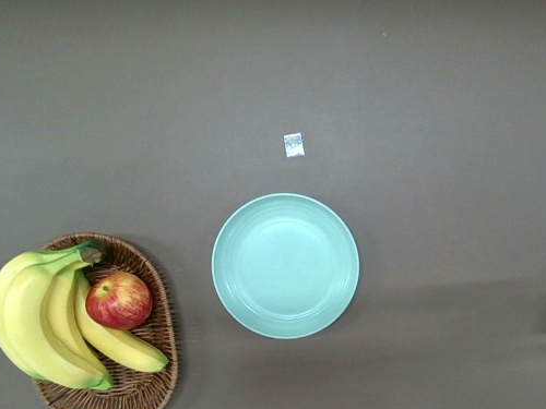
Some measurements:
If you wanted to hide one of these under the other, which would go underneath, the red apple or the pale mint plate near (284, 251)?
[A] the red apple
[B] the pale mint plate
[A] the red apple
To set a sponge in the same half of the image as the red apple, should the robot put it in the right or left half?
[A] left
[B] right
[A] left
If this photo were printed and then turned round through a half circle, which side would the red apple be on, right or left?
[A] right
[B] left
[A] right
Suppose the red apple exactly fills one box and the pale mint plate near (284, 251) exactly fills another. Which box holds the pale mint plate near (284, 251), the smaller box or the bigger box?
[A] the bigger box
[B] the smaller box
[A] the bigger box
